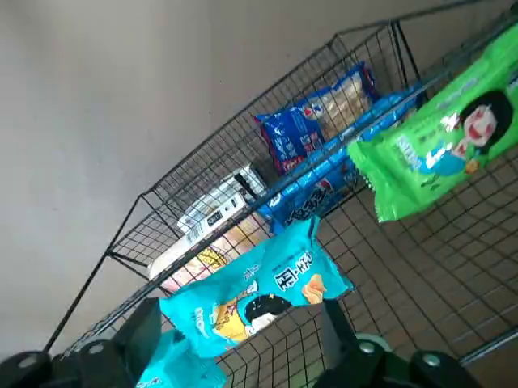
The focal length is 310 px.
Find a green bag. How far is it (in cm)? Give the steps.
Location: (442, 146)
Endpoints: (431, 100), (479, 166)
Size in pixels = √((479 - 431)² + (166 - 100)²) = 82 px
Actual size ≈ 4.5 cm
Depth = focal length · actual size / size in pixels = 310 · 4.5 / 82 = 17.0 cm
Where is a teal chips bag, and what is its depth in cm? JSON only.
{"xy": [260, 295], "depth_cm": 17.8}
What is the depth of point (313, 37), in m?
0.51
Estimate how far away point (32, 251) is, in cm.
61.9
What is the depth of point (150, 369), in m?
0.20
